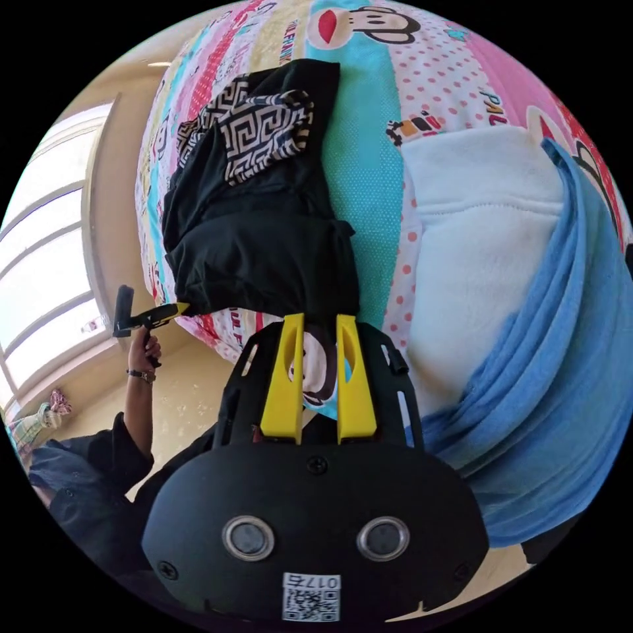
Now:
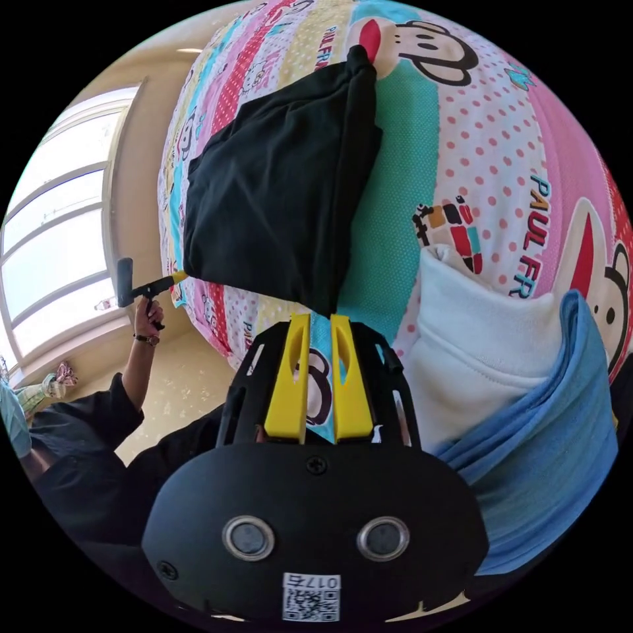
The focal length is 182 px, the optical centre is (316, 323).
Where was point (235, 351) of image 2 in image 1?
[222, 337]
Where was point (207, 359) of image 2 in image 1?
[200, 372]
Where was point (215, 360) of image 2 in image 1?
[209, 370]
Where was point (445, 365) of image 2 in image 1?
[465, 220]
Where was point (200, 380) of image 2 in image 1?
[195, 394]
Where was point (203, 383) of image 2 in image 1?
[199, 396]
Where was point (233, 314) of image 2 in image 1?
hidden
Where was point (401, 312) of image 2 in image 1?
[397, 217]
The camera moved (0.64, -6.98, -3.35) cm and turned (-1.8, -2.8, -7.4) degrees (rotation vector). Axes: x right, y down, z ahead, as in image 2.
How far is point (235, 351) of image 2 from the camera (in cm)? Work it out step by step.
Match in image 1: (222, 337)
Lens distortion: too large to triangulate
Depth ≈ 37.9 cm
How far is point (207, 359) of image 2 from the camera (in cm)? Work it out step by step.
Match in image 1: (200, 372)
Lens distortion: too large to triangulate
Depth ≈ 130.6 cm
